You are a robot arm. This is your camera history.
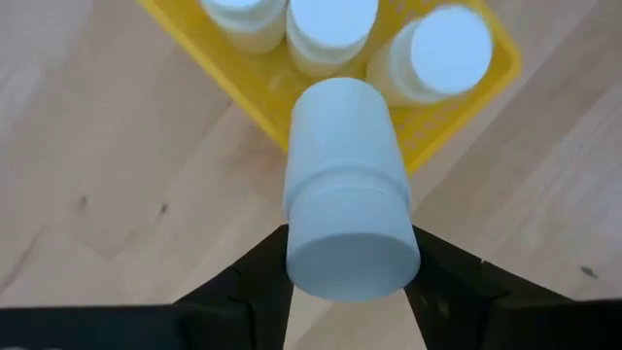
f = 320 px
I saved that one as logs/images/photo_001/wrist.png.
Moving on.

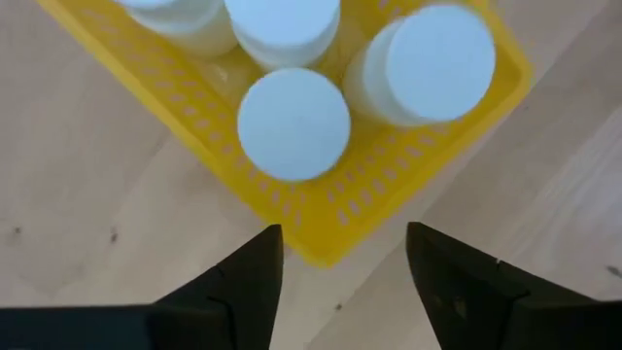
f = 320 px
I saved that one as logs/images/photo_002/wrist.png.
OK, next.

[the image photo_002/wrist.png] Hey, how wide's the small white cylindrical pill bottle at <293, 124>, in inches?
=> 1.5 inches or so.
